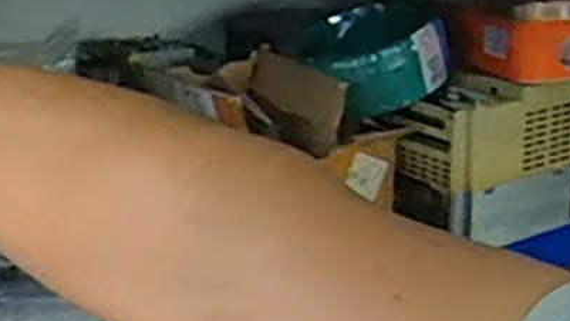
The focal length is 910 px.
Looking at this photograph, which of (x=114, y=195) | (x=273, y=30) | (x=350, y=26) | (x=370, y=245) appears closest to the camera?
(x=370, y=245)

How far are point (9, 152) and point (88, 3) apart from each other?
82.1 cm

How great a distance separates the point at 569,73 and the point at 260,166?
21.34 inches

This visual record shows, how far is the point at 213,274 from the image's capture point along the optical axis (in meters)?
0.30

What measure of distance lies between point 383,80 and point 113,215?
467mm

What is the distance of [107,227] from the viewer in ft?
1.06

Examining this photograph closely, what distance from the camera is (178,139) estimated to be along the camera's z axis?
319mm

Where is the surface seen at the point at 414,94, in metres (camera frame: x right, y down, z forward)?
(0.110, -0.056, 0.769)

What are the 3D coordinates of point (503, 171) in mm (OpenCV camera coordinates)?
(184, 9, 757)

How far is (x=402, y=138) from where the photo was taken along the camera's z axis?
0.78 metres

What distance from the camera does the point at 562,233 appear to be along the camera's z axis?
84.8 cm

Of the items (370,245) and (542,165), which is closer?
(370,245)

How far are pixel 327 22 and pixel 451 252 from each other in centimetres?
61.6

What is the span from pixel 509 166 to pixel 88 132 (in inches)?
19.70

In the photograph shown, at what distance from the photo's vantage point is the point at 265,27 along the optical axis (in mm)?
1046

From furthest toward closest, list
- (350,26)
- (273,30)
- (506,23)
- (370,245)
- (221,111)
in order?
1. (273,30)
2. (350,26)
3. (506,23)
4. (221,111)
5. (370,245)

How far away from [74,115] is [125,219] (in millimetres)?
48

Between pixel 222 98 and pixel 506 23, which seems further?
pixel 506 23

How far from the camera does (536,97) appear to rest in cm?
77.6

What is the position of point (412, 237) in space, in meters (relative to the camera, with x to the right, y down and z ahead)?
(0.042, 0.025, 0.293)

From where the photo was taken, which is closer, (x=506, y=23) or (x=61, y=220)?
(x=61, y=220)

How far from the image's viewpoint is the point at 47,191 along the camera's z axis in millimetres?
340

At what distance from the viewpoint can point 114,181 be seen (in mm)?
320
